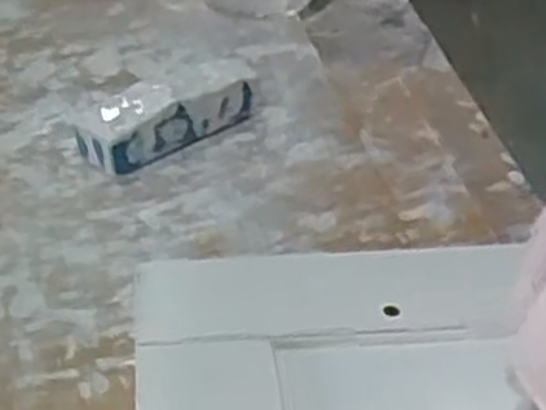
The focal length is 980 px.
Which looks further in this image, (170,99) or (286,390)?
(170,99)

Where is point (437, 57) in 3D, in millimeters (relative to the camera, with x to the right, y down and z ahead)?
(74, -67, 462)

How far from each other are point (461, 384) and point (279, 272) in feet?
0.210

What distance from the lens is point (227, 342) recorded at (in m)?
0.272

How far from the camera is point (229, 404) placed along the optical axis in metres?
0.256

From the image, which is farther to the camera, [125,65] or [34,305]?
[125,65]

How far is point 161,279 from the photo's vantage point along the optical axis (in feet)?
0.964

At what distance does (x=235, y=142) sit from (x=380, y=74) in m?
0.085

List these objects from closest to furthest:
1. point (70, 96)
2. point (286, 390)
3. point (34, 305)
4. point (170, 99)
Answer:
1. point (286, 390)
2. point (34, 305)
3. point (170, 99)
4. point (70, 96)

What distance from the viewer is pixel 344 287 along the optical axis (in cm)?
29.5

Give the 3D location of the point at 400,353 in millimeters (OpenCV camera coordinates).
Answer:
(35, 42, 278)

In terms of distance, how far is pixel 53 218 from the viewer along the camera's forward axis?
0.347m

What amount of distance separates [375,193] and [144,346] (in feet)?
0.400

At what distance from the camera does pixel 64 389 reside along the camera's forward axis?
0.275 metres

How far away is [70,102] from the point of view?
41.9cm

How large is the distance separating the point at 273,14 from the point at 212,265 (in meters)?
0.226

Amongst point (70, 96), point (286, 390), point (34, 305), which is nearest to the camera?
point (286, 390)

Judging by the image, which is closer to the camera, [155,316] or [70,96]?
[155,316]

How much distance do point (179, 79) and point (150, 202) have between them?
0.058 m

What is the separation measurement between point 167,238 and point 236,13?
0.629ft

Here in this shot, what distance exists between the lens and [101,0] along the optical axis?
503 mm

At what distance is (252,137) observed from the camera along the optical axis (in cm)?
39.2

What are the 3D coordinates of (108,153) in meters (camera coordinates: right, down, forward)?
(-0.061, -0.019, 0.362)
